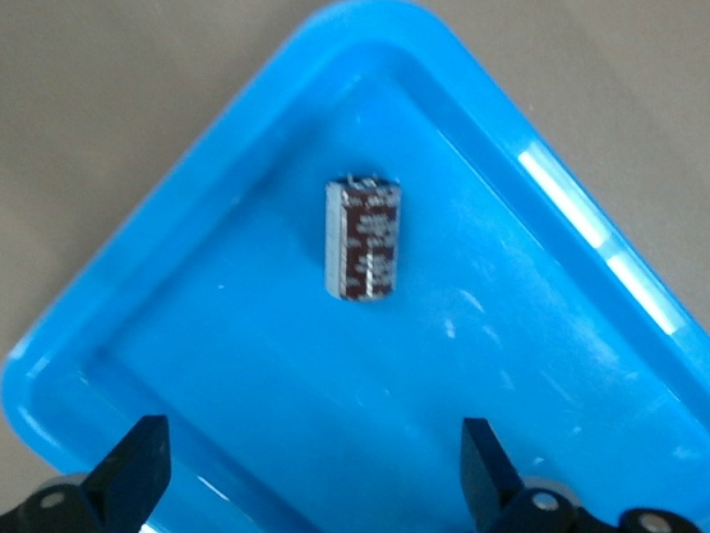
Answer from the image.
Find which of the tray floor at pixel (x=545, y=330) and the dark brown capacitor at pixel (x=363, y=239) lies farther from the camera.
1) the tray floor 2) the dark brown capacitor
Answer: 1
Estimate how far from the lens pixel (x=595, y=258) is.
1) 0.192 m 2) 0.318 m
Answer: 1
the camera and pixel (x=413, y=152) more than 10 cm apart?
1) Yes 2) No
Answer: 1
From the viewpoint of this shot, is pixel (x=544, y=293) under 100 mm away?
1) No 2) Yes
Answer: 1
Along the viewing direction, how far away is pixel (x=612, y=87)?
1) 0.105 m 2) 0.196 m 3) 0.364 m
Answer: 2
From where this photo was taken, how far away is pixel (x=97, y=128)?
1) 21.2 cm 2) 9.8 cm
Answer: 1
